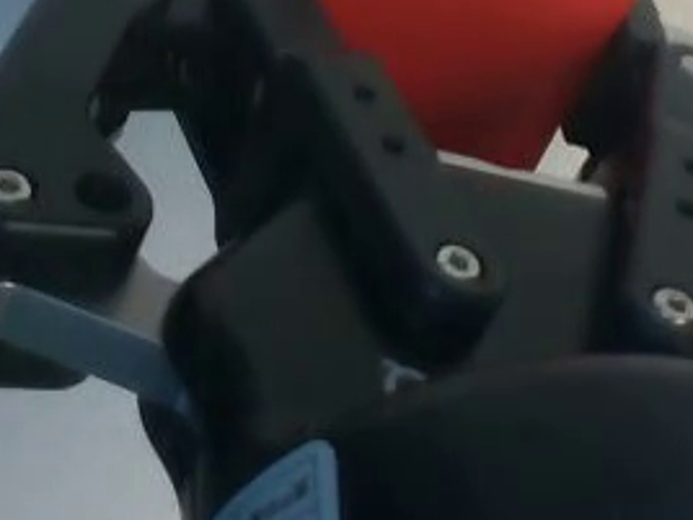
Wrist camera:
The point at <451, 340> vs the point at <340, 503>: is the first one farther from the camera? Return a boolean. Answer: true
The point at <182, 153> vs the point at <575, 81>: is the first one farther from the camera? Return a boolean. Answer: true
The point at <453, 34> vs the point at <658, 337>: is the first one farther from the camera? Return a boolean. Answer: true
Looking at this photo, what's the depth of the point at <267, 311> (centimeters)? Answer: Depth: 14.4 cm.
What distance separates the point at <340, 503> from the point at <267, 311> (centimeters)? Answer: Roughly 3.0 cm in a straight line.
